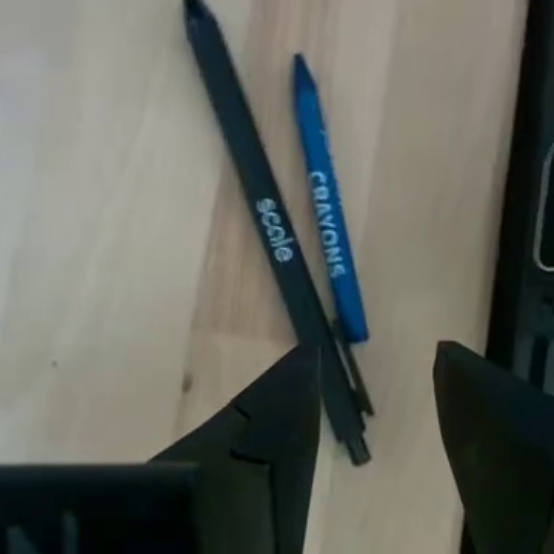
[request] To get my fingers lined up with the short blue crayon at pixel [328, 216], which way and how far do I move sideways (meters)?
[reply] Left by 0.011 meters.
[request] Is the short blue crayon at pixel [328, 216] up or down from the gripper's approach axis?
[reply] Up.
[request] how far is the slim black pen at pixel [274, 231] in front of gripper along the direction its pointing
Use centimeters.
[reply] 4.0 centimeters.
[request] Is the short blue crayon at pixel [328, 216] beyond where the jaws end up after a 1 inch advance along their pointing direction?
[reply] Yes.
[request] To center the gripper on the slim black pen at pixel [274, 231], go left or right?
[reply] Left.
